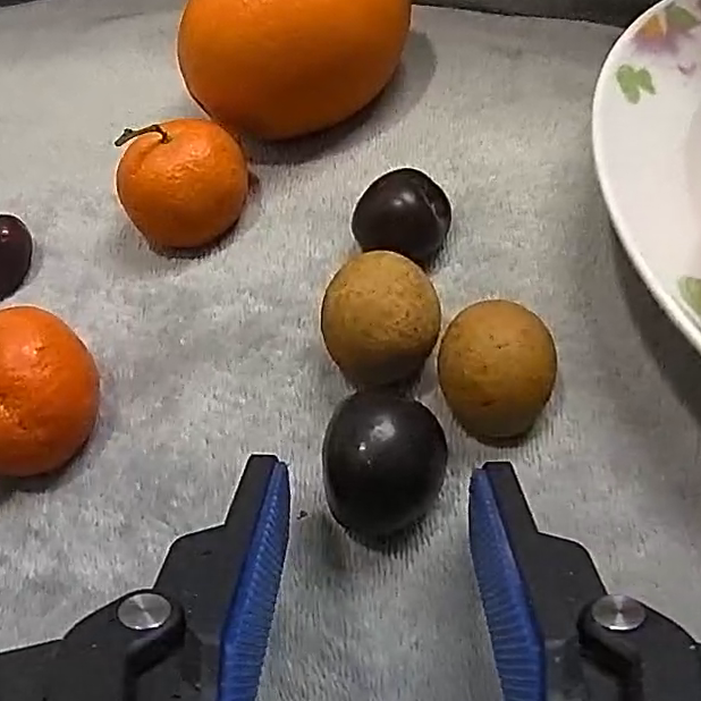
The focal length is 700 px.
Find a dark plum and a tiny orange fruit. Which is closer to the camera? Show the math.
Dark plum: pixel (406, 213), depth ≈ 16.3 cm
Tiny orange fruit: pixel (22, 382), depth ≈ 14.0 cm
Compare the depths: 14.0 < 16.3
Answer: tiny orange fruit
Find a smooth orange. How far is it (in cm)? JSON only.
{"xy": [293, 30], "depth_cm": 17.4}
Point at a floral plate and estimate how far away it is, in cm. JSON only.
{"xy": [651, 168], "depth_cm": 15.0}
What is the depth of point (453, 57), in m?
0.222
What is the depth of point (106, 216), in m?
0.206
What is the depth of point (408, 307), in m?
0.141
